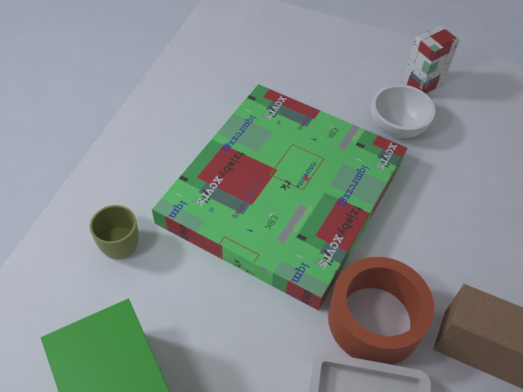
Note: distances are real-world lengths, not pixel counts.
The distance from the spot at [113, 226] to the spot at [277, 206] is 19.2cm.
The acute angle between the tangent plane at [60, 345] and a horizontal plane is 0°.
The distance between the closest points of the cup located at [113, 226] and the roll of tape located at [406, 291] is 22.5cm.
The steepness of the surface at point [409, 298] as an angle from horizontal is 90°.
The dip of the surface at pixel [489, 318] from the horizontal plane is 0°.
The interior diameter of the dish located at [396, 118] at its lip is 7.4cm.
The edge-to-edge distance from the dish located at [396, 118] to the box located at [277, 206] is 2.0cm.
